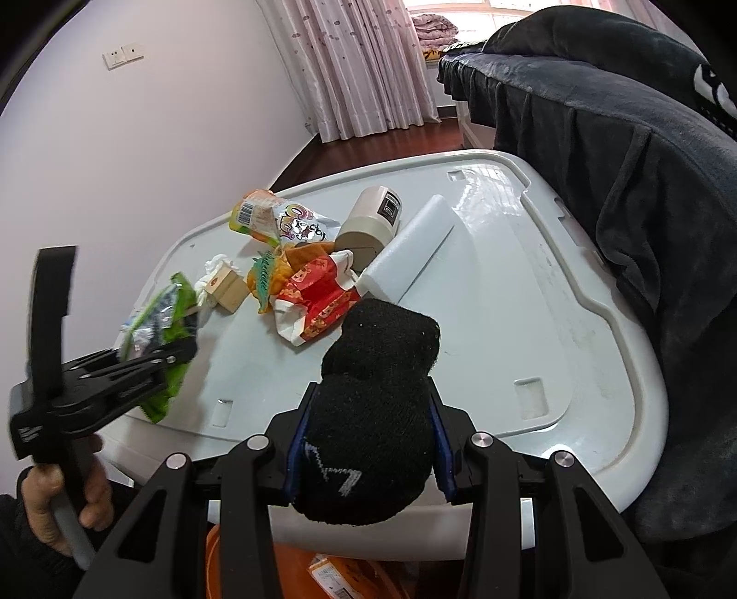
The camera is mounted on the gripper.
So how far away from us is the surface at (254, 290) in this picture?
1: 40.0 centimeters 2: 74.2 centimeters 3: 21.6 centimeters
3: 21.6 centimeters
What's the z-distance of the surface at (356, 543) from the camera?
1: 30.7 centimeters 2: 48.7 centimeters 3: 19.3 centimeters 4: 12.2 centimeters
4: 12.2 centimeters
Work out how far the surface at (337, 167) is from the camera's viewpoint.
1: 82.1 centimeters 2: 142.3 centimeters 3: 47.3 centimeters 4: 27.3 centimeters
2: 142.3 centimeters
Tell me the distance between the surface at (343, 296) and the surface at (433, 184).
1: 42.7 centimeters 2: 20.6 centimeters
2: 20.6 centimeters
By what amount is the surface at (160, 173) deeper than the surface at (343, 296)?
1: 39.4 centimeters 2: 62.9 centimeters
1: 39.4 centimeters
